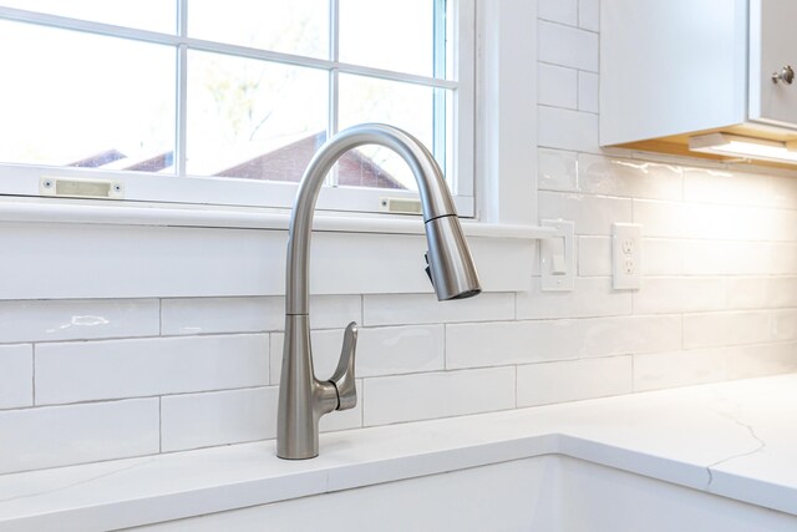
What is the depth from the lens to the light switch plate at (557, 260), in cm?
138.5
